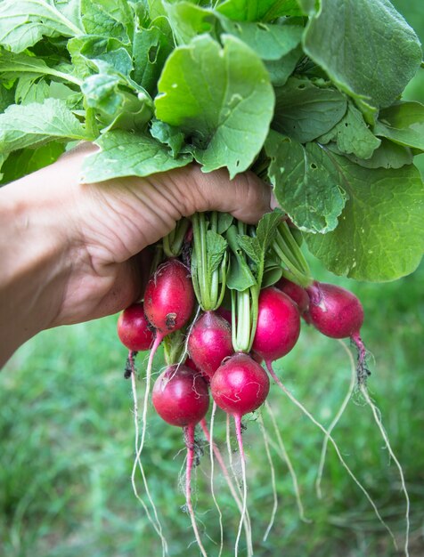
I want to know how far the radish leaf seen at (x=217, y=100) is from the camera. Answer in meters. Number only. 0.512
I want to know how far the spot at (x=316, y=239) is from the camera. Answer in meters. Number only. 0.576
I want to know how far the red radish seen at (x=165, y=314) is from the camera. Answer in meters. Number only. 0.590
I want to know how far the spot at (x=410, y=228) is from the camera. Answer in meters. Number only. 0.582
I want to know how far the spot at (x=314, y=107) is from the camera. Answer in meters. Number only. 0.547
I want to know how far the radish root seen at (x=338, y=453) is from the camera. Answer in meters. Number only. 0.627
